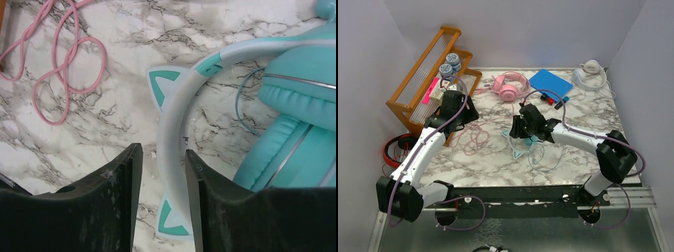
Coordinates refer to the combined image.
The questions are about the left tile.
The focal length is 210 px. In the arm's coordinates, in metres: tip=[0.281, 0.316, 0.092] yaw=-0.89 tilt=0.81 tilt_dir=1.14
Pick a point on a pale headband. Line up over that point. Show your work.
Pale headband: at (173, 115)
Where the gripper would land: (194, 135)
Offset right in the image ~ -0.014 m
Offset up in the image ~ 0.023 m
Image right, in the arm's axes = (cos(yaw), sin(yaw)) = (cos(-0.89), sin(-0.89)) = (0.629, -0.777)
Image up, in the arm's axes = (-sin(yaw), cos(yaw)) = (0.777, 0.629)
Move = offset right * image right + offset up * image up = -0.014 * (0.629, -0.777) + 0.023 * (0.777, 0.629) = (0.009, 0.025) m
New position = tip + move = (0.281, 0.316) + (0.009, 0.025) = (0.290, 0.341) m
Distance to move = sqrt(0.009**2 + 0.025**2) = 0.027 m
Lined up already (within 0.02 m)? 0.027 >= 0.02, so no
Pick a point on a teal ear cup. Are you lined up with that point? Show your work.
Teal ear cup: at (299, 105)
Where the gripper would land: (194, 135)
Offset right in the image ~ 0.086 m
Offset up in the image ~ 0.036 m
Image right, in the arm's axes = (cos(yaw), sin(yaw)) = (cos(-0.89), sin(-0.89)) = (0.629, -0.777)
Image up, in the arm's axes = (-sin(yaw), cos(yaw)) = (0.777, 0.629)
Move = offset right * image right + offset up * image up = 0.086 * (0.629, -0.777) + 0.036 * (0.777, 0.629) = (0.082, -0.044) m
New position = tip + move = (0.281, 0.316) + (0.082, -0.044) = (0.363, 0.272) m
Distance to move = sqrt(0.082**2 + (-0.044)**2) = 0.093 m
Lined up (within 0.02 m)? 0.093 >= 0.02, so no
